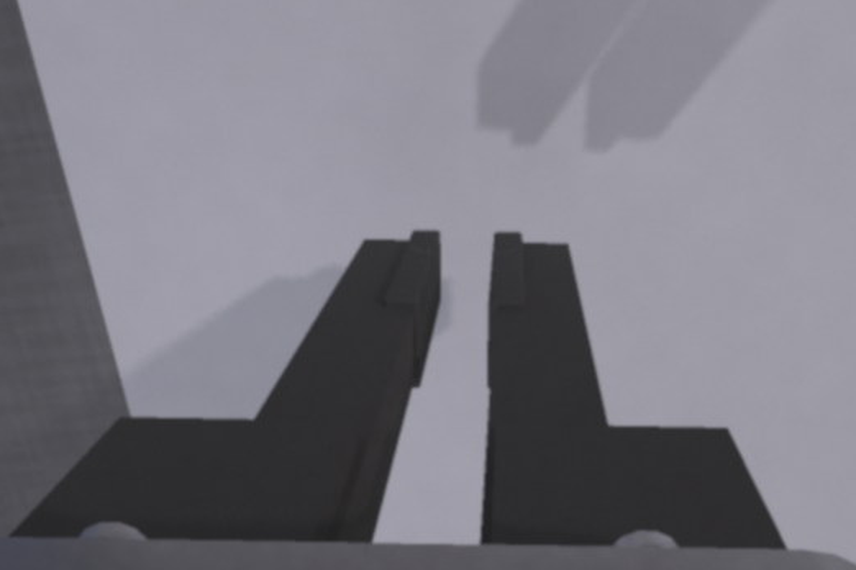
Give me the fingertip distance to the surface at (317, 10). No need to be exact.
about 6cm
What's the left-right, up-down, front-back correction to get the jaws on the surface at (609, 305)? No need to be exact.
3cm right, 2cm down and 2cm forward
